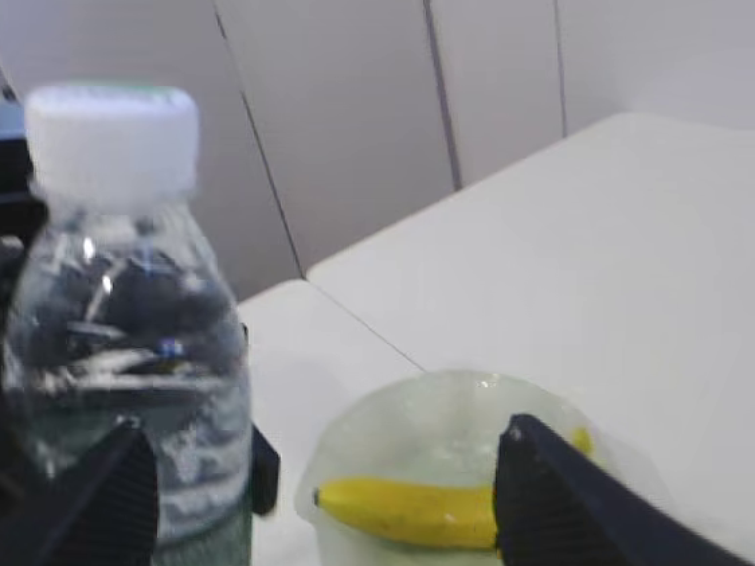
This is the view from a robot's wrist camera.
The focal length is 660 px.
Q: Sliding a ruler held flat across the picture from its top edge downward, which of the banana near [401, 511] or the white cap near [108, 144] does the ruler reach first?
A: the white cap
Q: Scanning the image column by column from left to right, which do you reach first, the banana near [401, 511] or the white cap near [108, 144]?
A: the white cap
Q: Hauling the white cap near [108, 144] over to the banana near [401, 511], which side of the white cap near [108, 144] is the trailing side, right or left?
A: left
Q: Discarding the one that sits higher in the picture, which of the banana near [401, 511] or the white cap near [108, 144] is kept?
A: the banana
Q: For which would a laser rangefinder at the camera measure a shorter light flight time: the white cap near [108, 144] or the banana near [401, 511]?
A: the white cap
